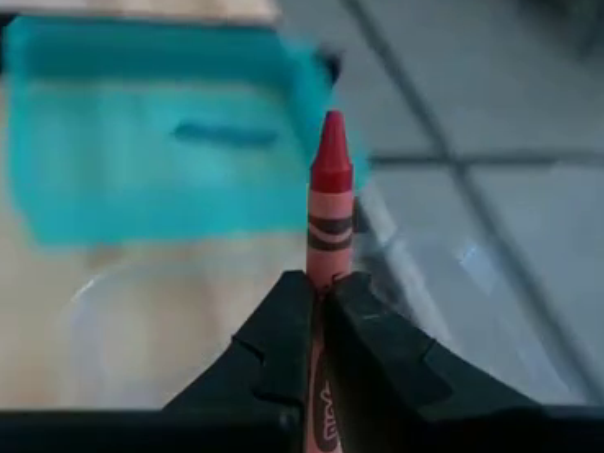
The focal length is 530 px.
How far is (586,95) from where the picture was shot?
2647mm

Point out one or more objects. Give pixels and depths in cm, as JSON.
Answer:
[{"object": "blue crayon", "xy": [223, 130], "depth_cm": 48.2}, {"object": "teal bin", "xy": [149, 143], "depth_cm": 44.8}, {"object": "red crayon", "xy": [328, 190], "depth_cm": 9.7}]

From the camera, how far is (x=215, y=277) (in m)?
0.39

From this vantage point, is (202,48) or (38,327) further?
(202,48)

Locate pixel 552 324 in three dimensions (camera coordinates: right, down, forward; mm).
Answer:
(754, 296, 1645)

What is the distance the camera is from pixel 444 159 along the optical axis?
78.90 inches

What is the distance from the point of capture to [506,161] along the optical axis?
2.11m

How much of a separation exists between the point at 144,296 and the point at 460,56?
2.50 meters

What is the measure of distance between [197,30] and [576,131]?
2.36m

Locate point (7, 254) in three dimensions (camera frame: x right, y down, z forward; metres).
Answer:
(-0.199, 0.019, 0.347)

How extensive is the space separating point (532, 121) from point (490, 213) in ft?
2.35

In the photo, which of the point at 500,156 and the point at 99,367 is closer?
the point at 99,367

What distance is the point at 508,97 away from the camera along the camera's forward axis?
95.44 inches

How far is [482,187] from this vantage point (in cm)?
196.0

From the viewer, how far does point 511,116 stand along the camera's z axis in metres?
2.33

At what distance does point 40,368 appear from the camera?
311 mm

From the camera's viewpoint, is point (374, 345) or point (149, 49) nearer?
point (374, 345)

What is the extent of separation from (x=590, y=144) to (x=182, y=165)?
2.38 meters
